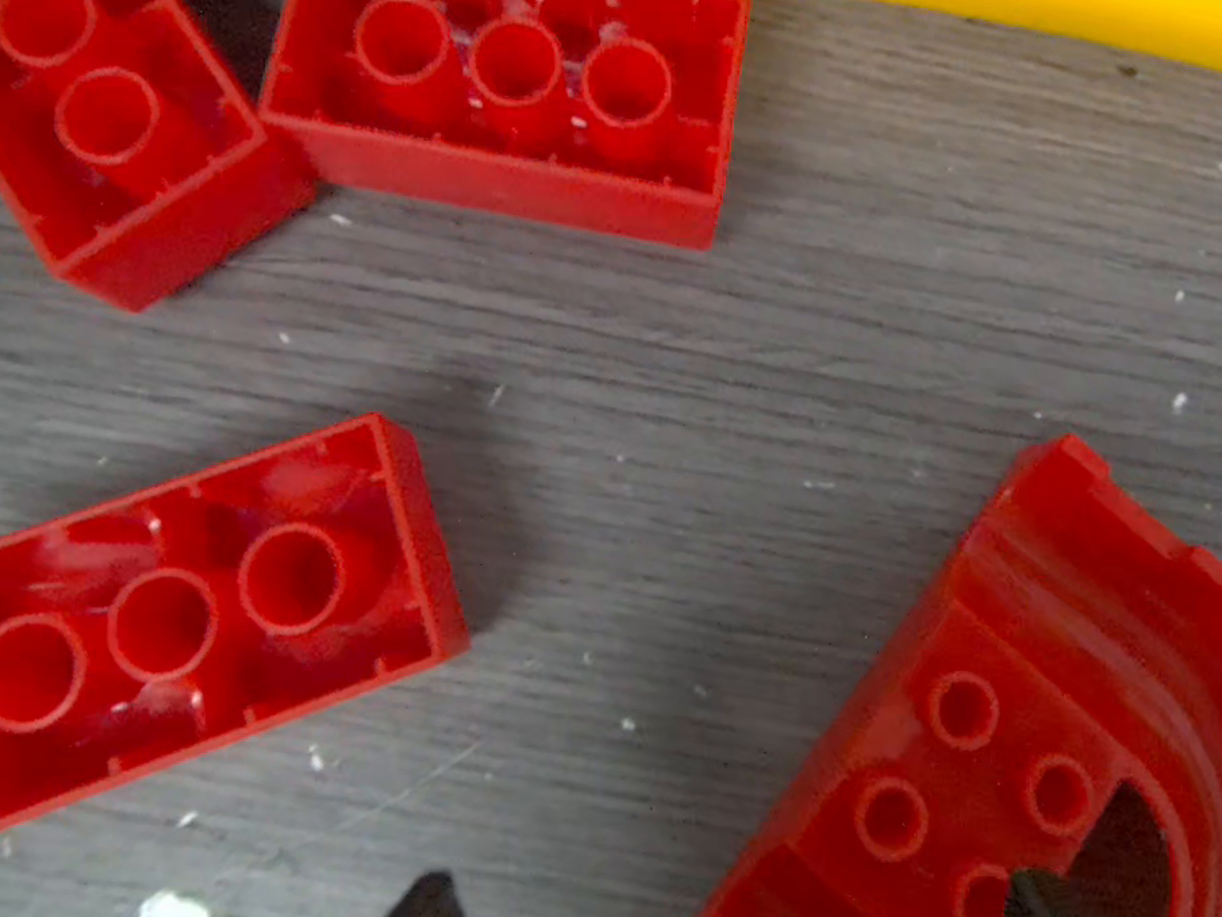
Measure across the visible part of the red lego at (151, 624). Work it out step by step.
Real size ~ 3.2 cm
Edge pixels: (111, 503), (195, 754)
Size in pixels = sqrt((195 - 111)**2 + (754 - 503)**2) = 265 px
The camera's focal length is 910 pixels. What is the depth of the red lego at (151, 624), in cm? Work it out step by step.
Distance = focal length * real size / size in pixels = 910 * 3.2 / 265 = 11.0 cm
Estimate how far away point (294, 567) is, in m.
0.122
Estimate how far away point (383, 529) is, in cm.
13.1
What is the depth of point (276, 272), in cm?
14.4
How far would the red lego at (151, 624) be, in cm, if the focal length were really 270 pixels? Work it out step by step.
Distance = focal length * real size / size in pixels = 270 * 3.2 / 265 = 3.3 cm
